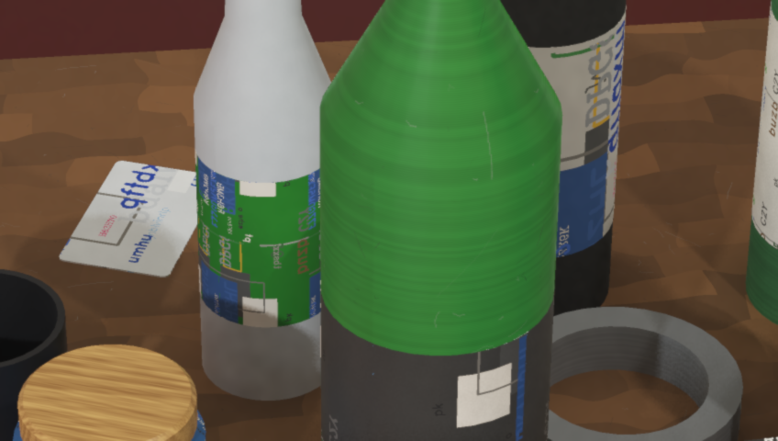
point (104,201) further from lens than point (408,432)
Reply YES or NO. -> YES.
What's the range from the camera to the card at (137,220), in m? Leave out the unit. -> 1.47
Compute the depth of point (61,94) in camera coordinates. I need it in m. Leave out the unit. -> 1.56
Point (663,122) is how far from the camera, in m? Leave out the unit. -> 1.55
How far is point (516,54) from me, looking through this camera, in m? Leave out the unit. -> 1.10
